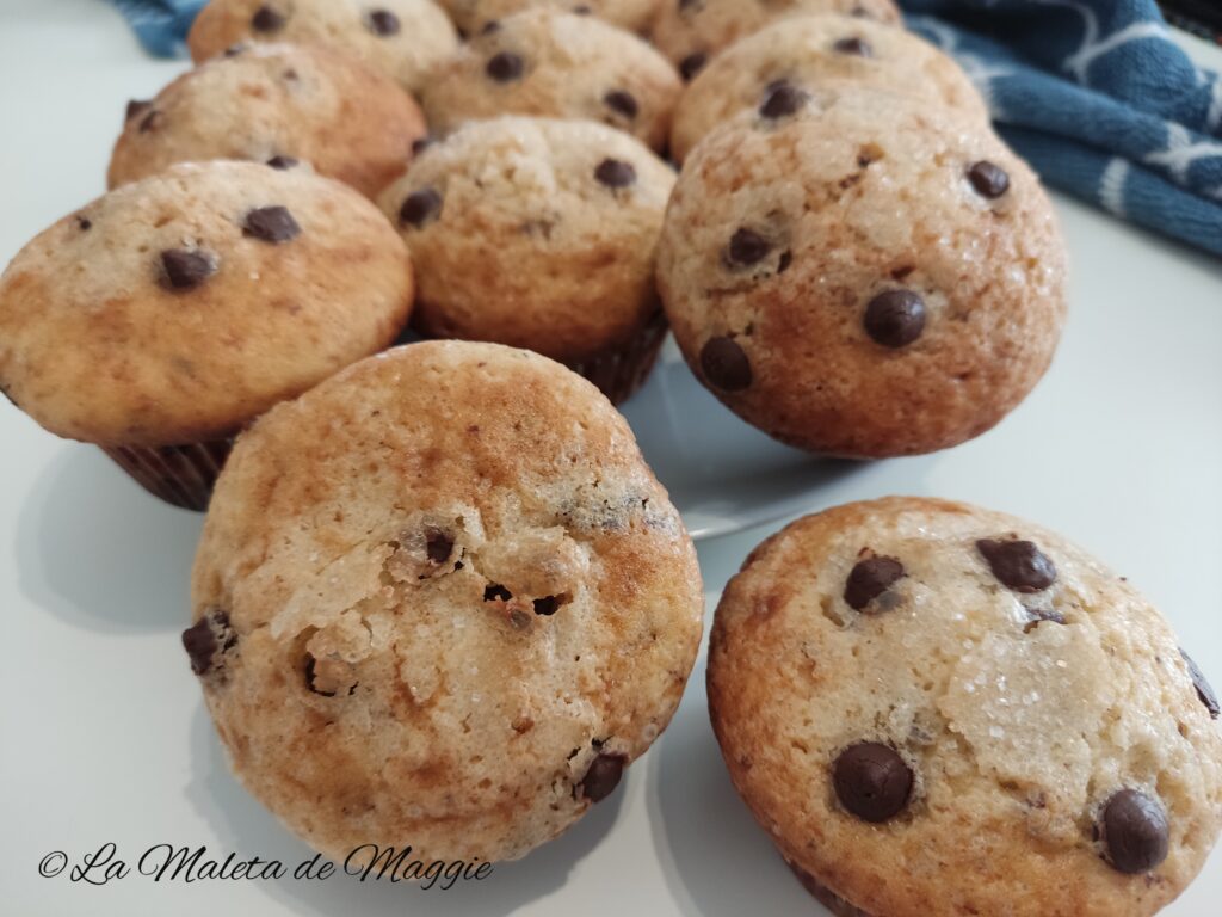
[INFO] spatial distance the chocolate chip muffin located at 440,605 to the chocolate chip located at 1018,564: 8 cm
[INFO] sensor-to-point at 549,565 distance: 17 cm
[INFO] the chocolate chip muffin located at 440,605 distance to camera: 17 cm
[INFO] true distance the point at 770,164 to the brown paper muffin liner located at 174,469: 12 cm
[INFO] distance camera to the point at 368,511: 18 cm
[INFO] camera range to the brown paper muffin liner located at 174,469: 22 cm
